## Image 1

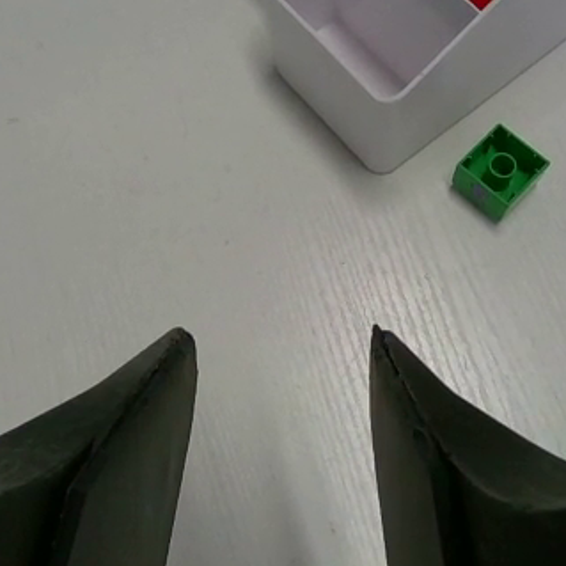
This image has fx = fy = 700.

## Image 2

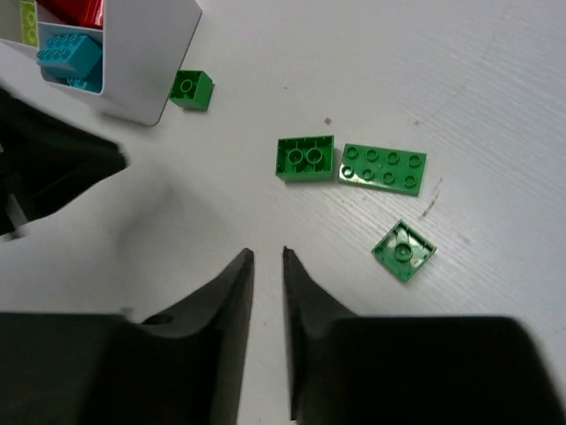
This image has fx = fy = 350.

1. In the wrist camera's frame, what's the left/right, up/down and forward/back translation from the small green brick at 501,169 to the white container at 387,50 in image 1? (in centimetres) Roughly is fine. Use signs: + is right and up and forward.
[-5, 6, 1]
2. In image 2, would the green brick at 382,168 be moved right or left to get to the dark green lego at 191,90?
left
